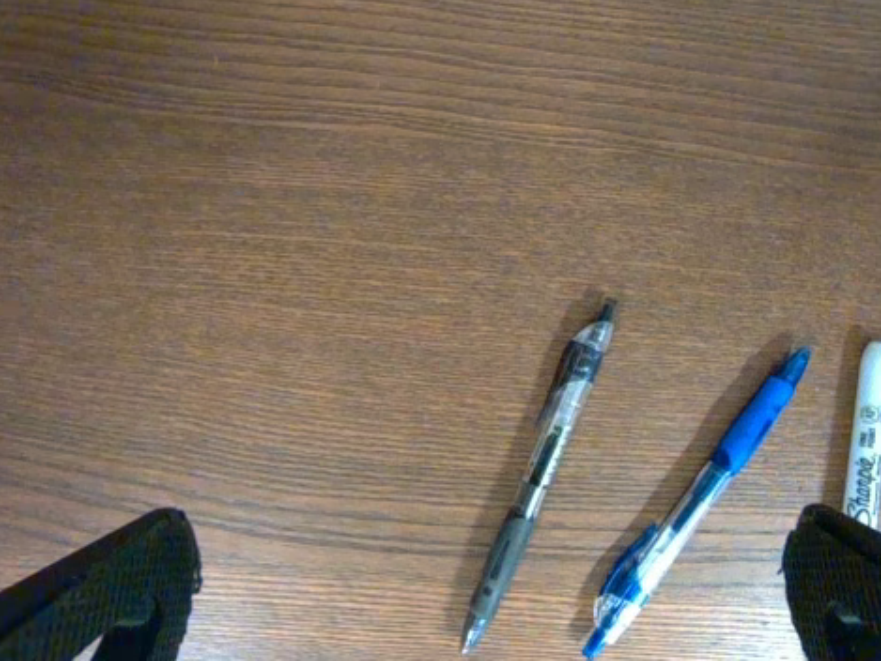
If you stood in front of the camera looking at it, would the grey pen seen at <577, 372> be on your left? Yes
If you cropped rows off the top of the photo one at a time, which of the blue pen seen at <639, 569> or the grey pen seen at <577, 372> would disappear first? The grey pen
